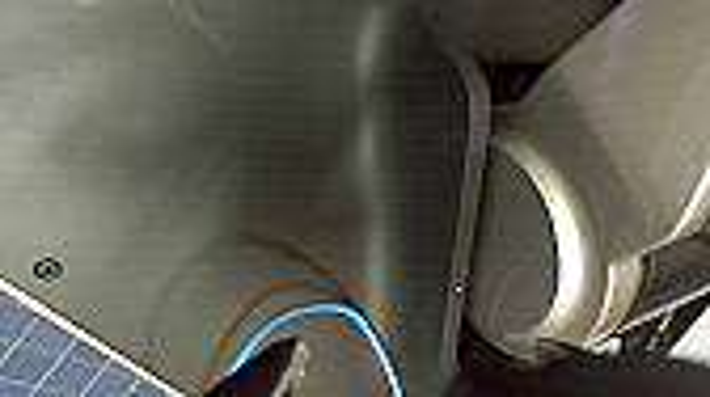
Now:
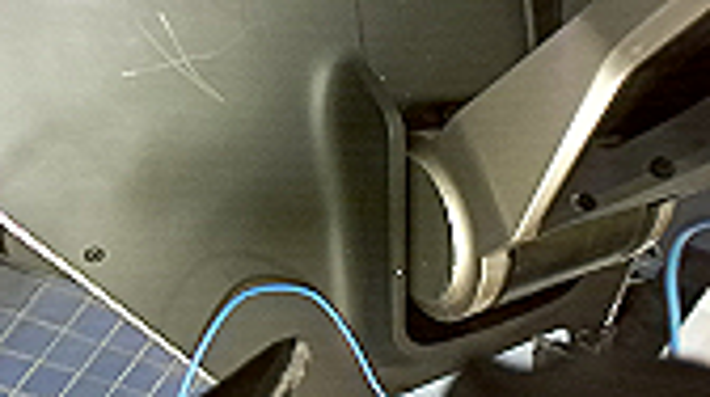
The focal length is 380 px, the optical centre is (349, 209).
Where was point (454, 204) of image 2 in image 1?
[562, 215]
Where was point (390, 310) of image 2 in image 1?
[441, 333]
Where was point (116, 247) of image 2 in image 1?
[79, 258]
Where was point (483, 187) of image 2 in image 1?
[614, 195]
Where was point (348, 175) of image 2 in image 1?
[400, 161]
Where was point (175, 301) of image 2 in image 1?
[165, 326]
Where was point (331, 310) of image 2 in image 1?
[366, 326]
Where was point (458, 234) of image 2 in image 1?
[566, 257]
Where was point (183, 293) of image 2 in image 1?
[176, 315]
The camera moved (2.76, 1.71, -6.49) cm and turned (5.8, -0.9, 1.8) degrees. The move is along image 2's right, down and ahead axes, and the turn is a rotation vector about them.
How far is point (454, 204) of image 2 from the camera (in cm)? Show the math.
Match in image 1: (562, 215)
Lens distortion: small
Without the rotation = (562, 215) rotated by (-5.8, 0.9, -1.8) degrees = (572, 247)
Disparity in x = 572 − 454 = 118 px
Pixels from centre = 572 − 349 = 223 px
Depth = (focal length × move right − pixels from centre × move ahead) ÷ disparity = (380 × 2.76 − 223 × (-6.49)) ÷ 118 = (1048.8 − (-1447.27)) ÷ 118 = 2496.07 ÷ 118 = 21.2 cm
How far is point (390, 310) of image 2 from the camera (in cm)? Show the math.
Match in image 1: (441, 333)
Lens distortion: small
Without the rotation = (441, 333) rotated by (-5.8, 0.9, -1.8) degrees = (456, 375)
Disparity in x = 456 − 390 = 66 px
Pixels from centre = 456 − 349 = 107 px
Depth = (focal length × move right − pixels from centre × move ahead) ÷ disparity = (380 × 2.76 − 107 × (-6.49)) ÷ 66 = (1048.8 − (-694.43)) ÷ 66 = 1743.23 ÷ 66 = 26.4 cm
